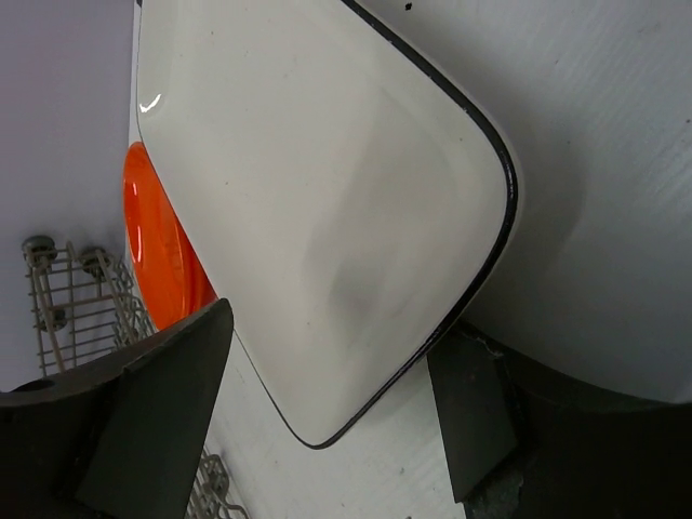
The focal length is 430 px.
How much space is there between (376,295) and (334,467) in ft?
0.35

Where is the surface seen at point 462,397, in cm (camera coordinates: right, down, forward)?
(2.9, 3.3, 10.7)

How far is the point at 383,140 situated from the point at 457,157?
3.4 cm

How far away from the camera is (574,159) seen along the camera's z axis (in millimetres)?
106

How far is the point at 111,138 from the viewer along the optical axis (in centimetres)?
40.2

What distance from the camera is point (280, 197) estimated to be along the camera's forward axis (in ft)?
0.69

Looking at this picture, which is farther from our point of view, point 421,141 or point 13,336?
point 13,336

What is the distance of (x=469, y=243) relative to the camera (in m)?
0.13

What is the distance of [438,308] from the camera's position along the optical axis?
13.8 cm

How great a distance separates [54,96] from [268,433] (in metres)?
0.33

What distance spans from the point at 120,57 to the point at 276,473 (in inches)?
14.03

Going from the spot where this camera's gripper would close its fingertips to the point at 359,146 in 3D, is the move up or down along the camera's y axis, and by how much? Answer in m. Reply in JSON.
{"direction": "up", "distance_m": 0.062}

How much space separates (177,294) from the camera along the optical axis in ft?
1.07

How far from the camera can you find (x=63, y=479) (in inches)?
2.52

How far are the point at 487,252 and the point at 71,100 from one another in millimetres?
393

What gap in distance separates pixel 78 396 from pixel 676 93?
0.13 m

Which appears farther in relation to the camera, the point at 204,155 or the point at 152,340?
the point at 204,155

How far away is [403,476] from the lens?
0.580ft

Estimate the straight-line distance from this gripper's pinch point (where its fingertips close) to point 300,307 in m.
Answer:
0.06

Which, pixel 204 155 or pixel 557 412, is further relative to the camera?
pixel 204 155

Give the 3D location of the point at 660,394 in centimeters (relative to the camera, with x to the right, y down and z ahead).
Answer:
(7.5, 3.1, 10.1)

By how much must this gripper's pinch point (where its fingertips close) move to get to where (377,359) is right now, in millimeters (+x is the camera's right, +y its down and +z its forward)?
(19, 20, 18)

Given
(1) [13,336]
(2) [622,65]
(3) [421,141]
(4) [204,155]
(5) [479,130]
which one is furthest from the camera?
(1) [13,336]

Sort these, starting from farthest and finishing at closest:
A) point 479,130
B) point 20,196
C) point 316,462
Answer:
point 20,196 → point 316,462 → point 479,130

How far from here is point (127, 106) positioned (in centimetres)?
38.8

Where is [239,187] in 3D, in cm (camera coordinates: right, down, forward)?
(-6.1, -4.5, 24.3)

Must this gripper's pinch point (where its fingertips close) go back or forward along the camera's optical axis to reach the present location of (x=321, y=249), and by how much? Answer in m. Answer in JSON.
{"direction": "forward", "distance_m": 0.041}
